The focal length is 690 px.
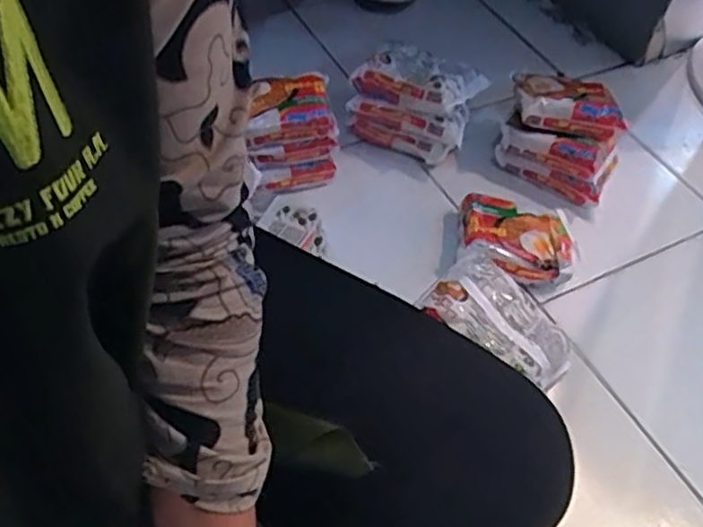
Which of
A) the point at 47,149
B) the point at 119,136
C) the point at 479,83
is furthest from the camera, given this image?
the point at 479,83

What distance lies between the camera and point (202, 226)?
0.33m

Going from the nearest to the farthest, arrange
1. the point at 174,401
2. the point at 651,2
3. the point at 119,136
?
the point at 119,136
the point at 174,401
the point at 651,2

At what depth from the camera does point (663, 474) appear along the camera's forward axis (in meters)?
0.62

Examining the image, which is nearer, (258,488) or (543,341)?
(258,488)

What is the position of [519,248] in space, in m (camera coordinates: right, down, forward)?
(0.180, -0.016, 0.736)

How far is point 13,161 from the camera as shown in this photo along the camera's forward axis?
0.661 feet

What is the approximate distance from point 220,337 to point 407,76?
533mm

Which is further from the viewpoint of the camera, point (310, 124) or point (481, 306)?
point (310, 124)

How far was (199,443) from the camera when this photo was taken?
1.172ft

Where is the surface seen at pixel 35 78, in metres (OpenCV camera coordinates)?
(-0.094, -0.055, 0.204)

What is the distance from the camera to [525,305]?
0.61 metres

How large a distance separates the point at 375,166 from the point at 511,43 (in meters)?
0.40

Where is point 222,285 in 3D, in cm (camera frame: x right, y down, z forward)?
(-6.5, 1.1, 34.8)

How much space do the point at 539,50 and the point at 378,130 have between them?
39.5 cm

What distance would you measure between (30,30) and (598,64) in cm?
102.8

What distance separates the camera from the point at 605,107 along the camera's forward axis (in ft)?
2.65

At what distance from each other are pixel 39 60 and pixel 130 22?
3.5 cm

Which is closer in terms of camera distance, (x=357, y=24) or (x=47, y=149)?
(x=47, y=149)

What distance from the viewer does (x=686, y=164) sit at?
35.42 inches

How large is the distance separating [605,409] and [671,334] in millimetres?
204

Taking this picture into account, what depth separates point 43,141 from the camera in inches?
8.14

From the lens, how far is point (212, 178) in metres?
0.32
